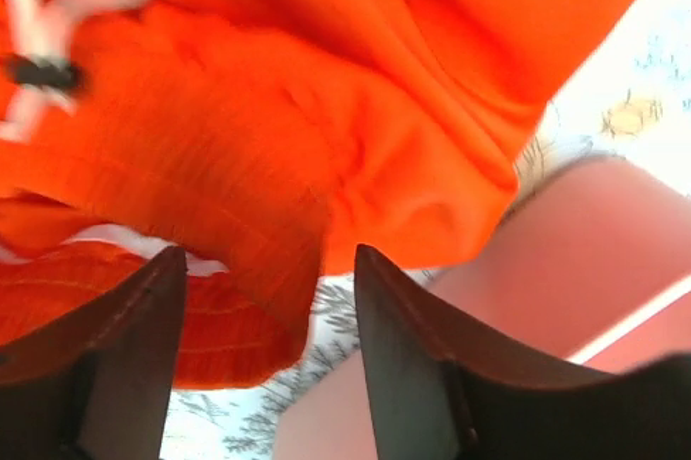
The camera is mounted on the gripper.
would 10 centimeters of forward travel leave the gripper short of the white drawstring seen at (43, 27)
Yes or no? no
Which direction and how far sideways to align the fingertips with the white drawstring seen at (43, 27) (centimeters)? It comes to 6.7 centimeters to the left.
